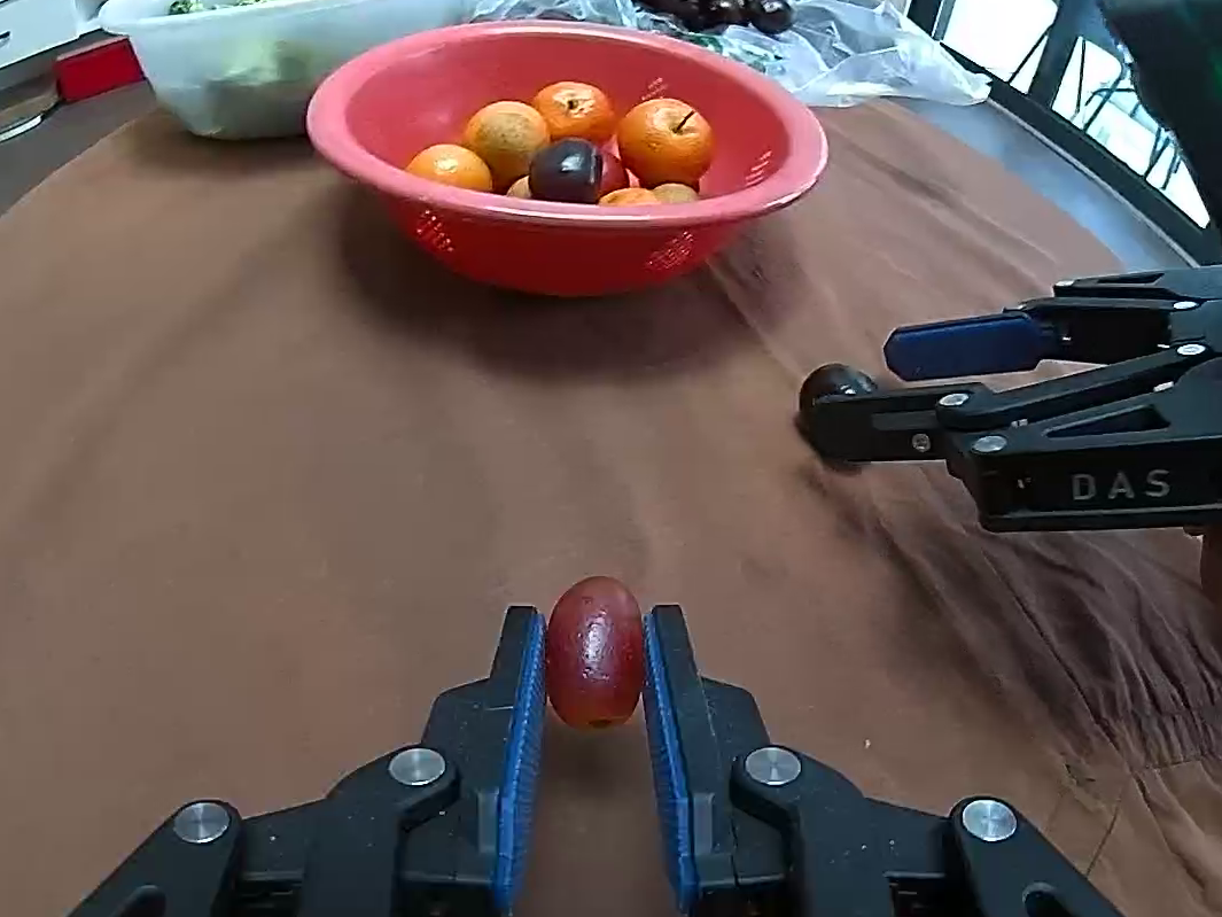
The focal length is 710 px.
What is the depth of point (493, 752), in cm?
8.0
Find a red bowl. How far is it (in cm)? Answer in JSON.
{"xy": [399, 100], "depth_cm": 27.0}
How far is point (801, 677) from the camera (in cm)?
16.6
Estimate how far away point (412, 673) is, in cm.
15.8
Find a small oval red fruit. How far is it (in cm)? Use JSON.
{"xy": [591, 644], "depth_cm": 11.3}
